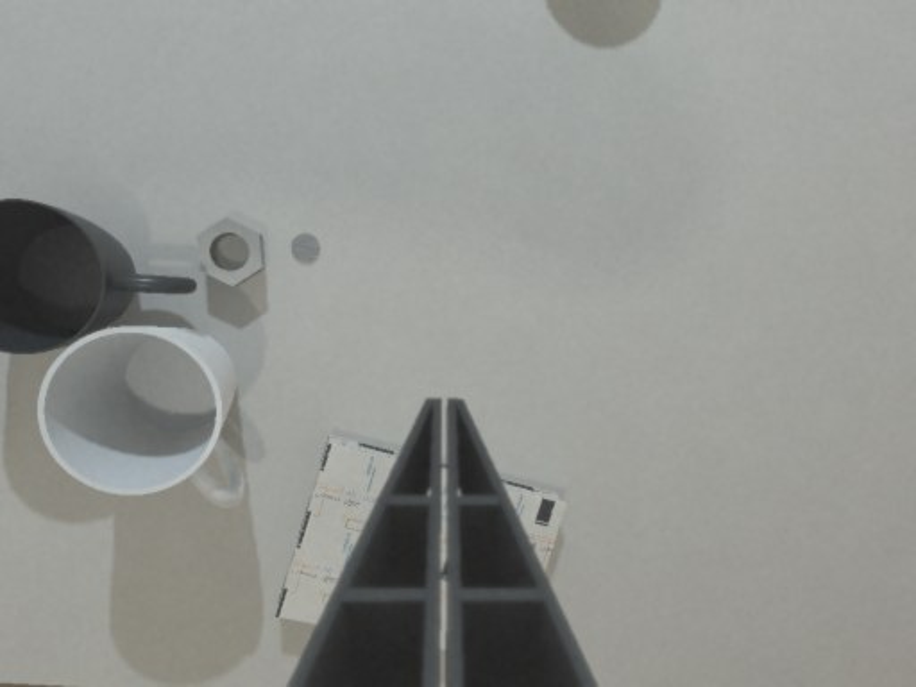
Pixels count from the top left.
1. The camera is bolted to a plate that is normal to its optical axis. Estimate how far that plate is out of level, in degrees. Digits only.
12
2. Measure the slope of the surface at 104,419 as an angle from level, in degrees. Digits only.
85
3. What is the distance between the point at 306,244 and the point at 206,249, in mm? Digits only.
65
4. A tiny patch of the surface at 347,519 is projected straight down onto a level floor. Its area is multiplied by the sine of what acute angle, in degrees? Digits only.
90
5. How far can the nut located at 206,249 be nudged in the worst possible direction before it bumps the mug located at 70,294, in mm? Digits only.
10
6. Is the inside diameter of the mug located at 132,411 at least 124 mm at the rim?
nope
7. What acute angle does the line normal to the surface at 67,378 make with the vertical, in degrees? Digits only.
85
